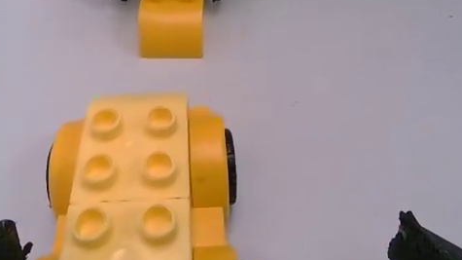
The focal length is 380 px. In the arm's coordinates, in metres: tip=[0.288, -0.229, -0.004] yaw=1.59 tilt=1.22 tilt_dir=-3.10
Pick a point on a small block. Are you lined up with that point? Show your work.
Small block: at (171, 23)
Spot straight below the gripper: (204, 246)
Offset right in the image ≈ -0.016 m
Offset up in the image ≈ 0.115 m
Image right, in the arm's axes = (cos(yaw), sin(yaw)) = (cos(1.59), sin(1.59)) = (-0.019, 1.000)
Image up, in the arm's axes = (-sin(yaw), cos(yaw)) = (-1.000, -0.019)
Move = offset right * image right + offset up * image up = -0.016 * (-0.019, 1.000) + 0.115 * (-1.000, -0.019) = (-0.115, -0.018) m
Target = tip + move = (0.288, -0.229) + (-0.115, -0.018) = (0.173, -0.247) m
Length of the move = sqrt((-0.115)^2 + (-0.018)^2) = 0.116 m
Lined up (within 0.02 m)? 0.116 >= 0.02, so no
